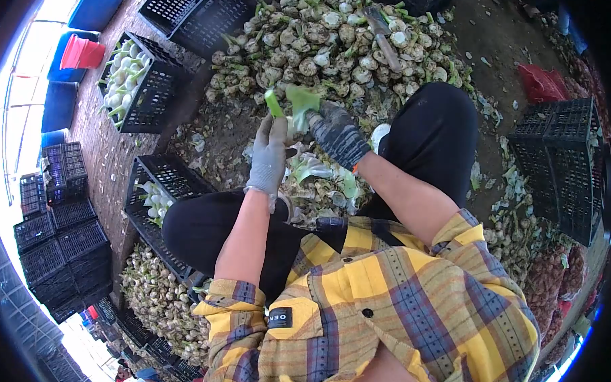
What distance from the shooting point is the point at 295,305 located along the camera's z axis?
0.219 metres

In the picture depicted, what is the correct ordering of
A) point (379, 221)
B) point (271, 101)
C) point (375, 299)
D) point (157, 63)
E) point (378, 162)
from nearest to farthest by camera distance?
point (375, 299)
point (378, 162)
point (271, 101)
point (379, 221)
point (157, 63)

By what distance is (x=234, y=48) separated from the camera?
1.974ft

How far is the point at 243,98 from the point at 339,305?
75.0 cm

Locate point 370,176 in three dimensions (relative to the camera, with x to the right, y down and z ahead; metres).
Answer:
(0.092, -0.021, 0.288)

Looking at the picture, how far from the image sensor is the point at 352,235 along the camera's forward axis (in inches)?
13.73

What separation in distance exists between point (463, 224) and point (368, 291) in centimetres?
16.7

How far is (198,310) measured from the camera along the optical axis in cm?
24.9

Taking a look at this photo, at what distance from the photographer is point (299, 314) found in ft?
0.678

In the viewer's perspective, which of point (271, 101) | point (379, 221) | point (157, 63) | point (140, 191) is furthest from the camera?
point (140, 191)

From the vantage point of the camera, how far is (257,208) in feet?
1.008

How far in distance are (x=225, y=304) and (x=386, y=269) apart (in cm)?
22.2

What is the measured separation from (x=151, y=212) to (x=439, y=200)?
39.11 inches

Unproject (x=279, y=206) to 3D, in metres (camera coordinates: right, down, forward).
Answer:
(-0.072, 0.045, 0.583)

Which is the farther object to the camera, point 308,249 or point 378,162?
point 308,249

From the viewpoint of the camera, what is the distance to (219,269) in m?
0.290

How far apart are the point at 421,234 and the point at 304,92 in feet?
0.933

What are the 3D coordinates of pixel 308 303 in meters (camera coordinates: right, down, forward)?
(0.004, 0.131, 0.219)

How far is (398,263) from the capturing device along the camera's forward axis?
0.218 metres

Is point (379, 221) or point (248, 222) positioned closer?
point (248, 222)

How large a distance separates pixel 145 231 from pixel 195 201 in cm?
65.2

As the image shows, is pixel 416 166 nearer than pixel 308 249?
Yes

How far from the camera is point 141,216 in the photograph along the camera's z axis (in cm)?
73.8
